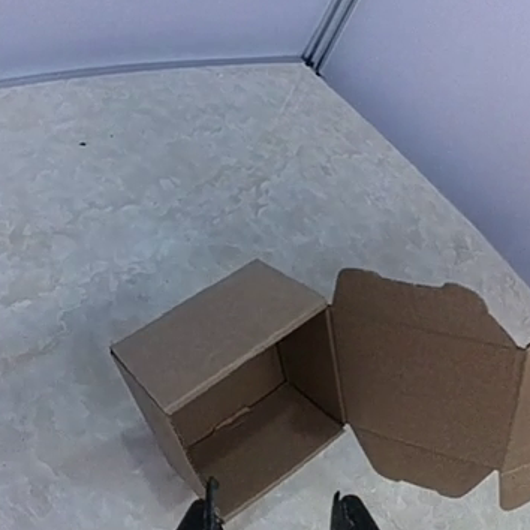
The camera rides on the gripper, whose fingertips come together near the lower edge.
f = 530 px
[request] The box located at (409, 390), left or right of the fingertips, and how much (centimeters)? Positive means right.
[reply] +7.4
[request] how far in front of the tool tip is the box, along the approach
(in centimeters)
[reply] 14.9
